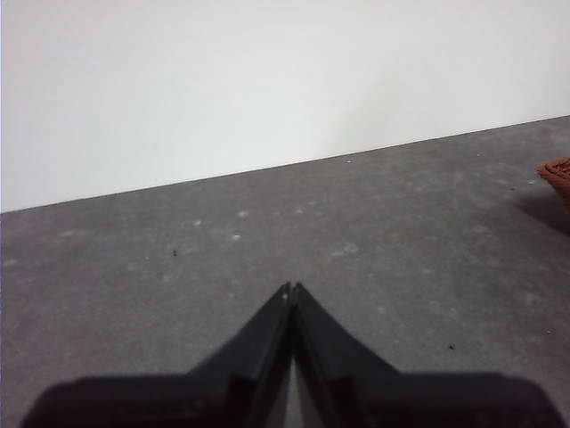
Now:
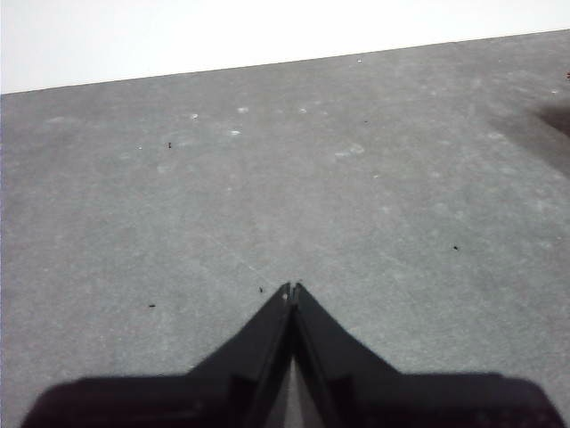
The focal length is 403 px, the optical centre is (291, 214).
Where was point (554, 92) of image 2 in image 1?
[531, 182]
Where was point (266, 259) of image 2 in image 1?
hidden
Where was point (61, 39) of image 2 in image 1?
[77, 159]
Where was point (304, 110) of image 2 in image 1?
[299, 211]
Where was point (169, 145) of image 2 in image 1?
[174, 253]
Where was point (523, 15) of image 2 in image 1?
[495, 112]
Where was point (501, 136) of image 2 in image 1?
[486, 229]
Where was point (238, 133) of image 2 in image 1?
[239, 237]
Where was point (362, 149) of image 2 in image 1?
[355, 248]
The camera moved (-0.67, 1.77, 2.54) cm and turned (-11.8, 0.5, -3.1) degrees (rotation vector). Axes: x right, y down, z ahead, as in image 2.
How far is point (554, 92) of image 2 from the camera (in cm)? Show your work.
Same point in image 1: (531, 182)
Lens distortion: small
Without the rotation = (531, 182) rotated by (11.8, -0.5, 3.1) degrees = (538, 110)
Disparity in y = 110 - 92 = 18 px
Pixels from centre = 110 - 214 = -104 px
Depth = (focal length * move down - pixels from centre * move ahead) / disparity = (403 * 1.77 - (-104) * 2.54) / 18 = (713.31 - (-264.16)) / 18 = 977.47 / 18 = 54.3 cm
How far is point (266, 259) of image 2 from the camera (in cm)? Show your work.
Same point in image 1: hidden, so can't triangulate
Depth by eye ≈ 30.5 cm
